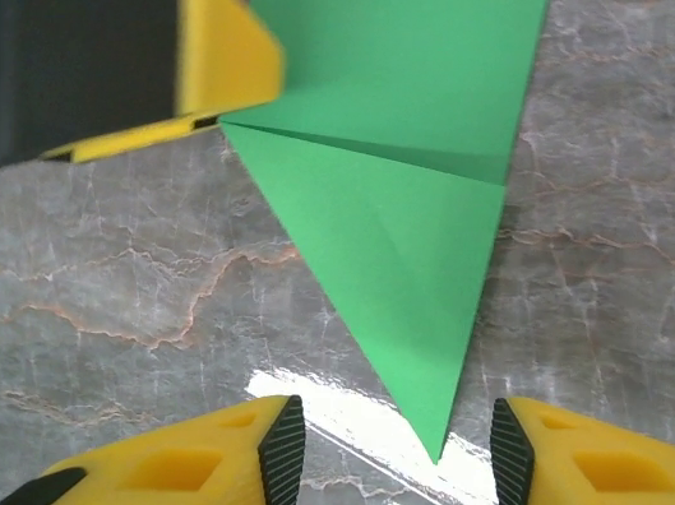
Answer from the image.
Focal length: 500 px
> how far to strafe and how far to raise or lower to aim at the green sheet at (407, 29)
Right: 0.1 inches, up: 2.3 inches.
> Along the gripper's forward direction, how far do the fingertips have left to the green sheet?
4.8 inches.
